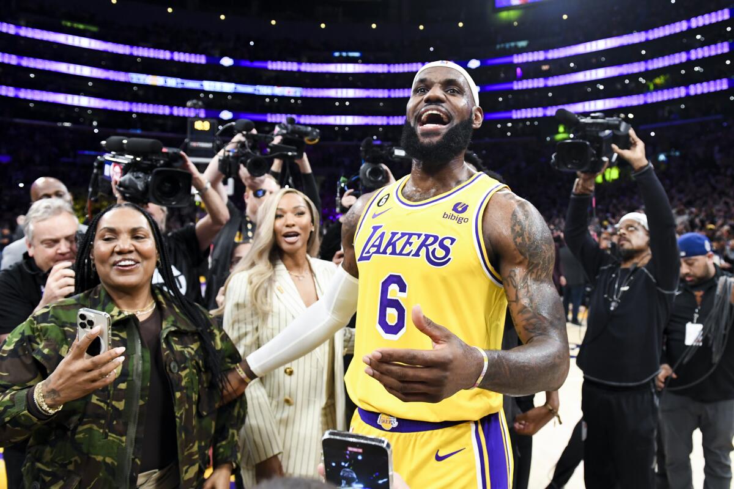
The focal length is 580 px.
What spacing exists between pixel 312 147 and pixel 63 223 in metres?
29.6

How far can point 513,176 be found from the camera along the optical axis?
98.1 feet

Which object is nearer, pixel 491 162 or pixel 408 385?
pixel 408 385

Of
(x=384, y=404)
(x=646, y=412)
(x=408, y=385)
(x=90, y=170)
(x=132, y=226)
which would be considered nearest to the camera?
(x=408, y=385)

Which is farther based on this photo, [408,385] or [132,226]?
[132,226]

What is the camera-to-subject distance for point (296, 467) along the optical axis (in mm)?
2686

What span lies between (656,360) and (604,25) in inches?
1110

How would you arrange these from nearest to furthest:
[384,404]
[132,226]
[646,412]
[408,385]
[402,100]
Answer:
[408,385]
[384,404]
[132,226]
[646,412]
[402,100]

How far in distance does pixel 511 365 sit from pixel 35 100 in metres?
28.8

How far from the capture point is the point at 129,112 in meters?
27.7

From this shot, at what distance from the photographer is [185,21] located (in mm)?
29094

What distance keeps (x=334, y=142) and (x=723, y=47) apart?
18483 mm

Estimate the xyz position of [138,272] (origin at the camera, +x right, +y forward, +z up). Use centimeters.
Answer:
(-84, 212, -10)

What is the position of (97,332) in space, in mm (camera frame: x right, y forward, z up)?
(-769, 1649, -251)

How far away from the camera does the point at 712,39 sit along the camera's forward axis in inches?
926

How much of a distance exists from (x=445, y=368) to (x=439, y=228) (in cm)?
65

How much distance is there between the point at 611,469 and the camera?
10.9ft

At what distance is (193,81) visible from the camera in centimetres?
2853

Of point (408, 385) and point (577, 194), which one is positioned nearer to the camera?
point (408, 385)

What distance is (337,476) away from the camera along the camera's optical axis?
4.16 feet

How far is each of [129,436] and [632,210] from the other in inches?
958

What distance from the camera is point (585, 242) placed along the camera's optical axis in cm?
386

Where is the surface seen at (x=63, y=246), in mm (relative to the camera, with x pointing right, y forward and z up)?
(-1474, 2805, -10)
